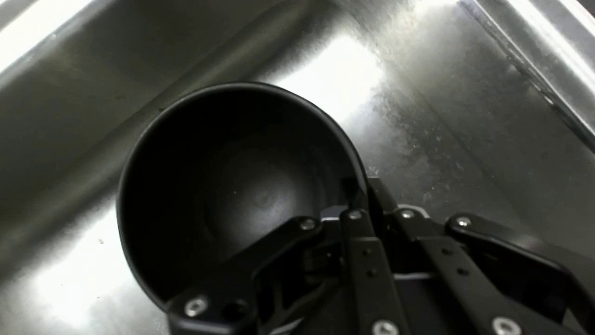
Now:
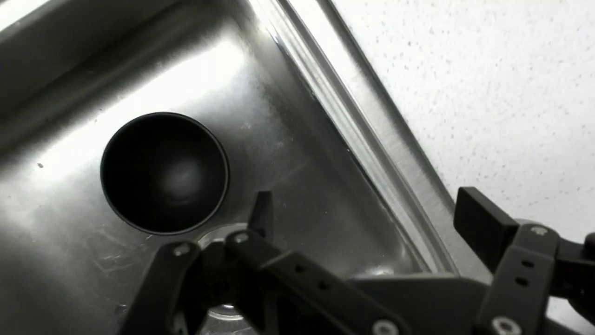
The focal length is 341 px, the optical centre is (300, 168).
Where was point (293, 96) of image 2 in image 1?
[449, 119]
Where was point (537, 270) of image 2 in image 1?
on the gripper
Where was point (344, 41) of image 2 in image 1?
out of view
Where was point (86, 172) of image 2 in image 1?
hidden
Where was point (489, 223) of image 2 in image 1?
on the gripper
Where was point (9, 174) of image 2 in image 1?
[63, 254]
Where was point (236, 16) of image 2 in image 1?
[354, 13]
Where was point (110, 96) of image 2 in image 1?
hidden
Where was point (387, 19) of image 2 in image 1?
out of view
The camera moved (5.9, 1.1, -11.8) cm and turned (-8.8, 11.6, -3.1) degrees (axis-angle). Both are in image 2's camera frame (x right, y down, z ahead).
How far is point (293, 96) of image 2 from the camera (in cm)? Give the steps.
In image 1: (449, 119)
Lens distortion: small
Corrected for the turn = (449, 119) rotated by (8.8, -11.6, 3.1) degrees = (379, 75)
Shift in x = 379 − 293 = 86 px
Pixels from centre = 379 − 300 = 79 px
Depth = (focal length × move right − pixels from centre × move ahead) ÷ shift = (341 × 5.9 − 79 × (-11.8)) ÷ 86 = (2011.9 − (-932.2)) ÷ 86 = 2944.1 ÷ 86 = 34.2 cm
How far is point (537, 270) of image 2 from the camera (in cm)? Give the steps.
In image 1: it moves with the camera, so can't triangulate
Depth by eye ≈ 8.9 cm
